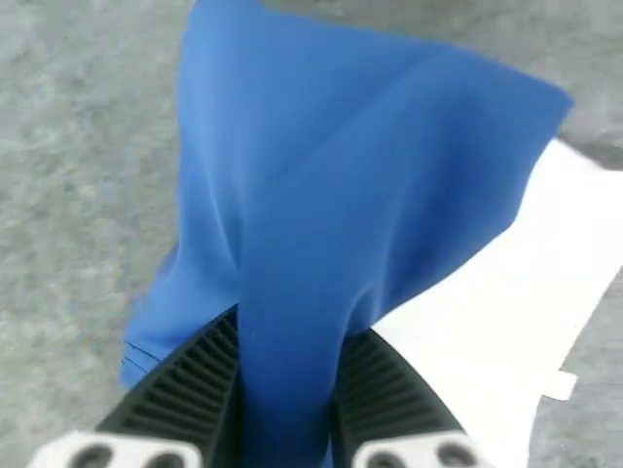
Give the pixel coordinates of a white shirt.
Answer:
[506,312]

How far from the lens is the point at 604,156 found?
21.8 cm

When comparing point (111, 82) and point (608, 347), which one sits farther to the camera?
point (608, 347)

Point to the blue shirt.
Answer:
(331, 186)

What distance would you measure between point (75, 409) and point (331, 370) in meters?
0.186

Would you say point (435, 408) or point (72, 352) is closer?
point (435, 408)

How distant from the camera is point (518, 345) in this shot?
0.764ft

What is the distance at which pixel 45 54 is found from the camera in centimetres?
20.0

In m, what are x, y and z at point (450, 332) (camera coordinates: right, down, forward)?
(0.068, 0.051, 0.230)

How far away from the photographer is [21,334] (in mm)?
220

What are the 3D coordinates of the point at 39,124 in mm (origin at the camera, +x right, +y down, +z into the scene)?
(-131, -51, 205)

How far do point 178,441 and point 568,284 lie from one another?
0.708 ft

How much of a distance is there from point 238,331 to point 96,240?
0.135 metres

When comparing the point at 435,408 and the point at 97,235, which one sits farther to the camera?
the point at 97,235

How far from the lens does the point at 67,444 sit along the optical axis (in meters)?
0.072

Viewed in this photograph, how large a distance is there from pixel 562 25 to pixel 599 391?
0.190 metres

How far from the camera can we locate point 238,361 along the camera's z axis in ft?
0.348

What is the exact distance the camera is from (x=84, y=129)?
0.206 metres

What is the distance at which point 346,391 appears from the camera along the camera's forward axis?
0.309 ft
